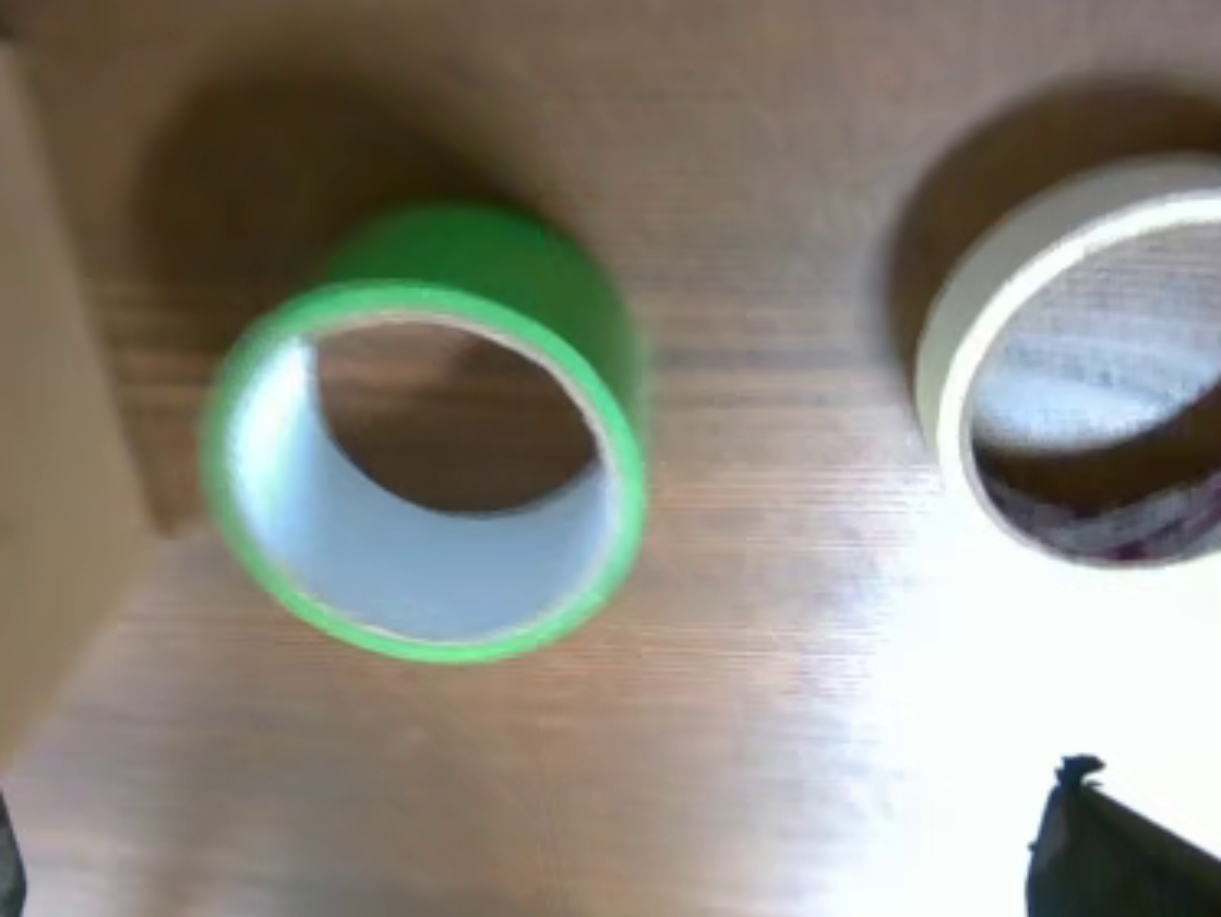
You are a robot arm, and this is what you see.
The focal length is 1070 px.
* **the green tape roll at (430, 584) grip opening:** 87 mm
